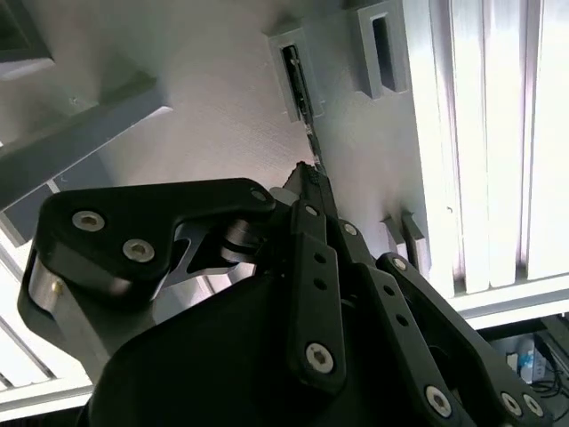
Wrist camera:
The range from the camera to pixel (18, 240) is six inches.
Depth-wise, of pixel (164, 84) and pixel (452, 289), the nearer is pixel (164, 84).
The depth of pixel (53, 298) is three inches.
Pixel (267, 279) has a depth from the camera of four inches.
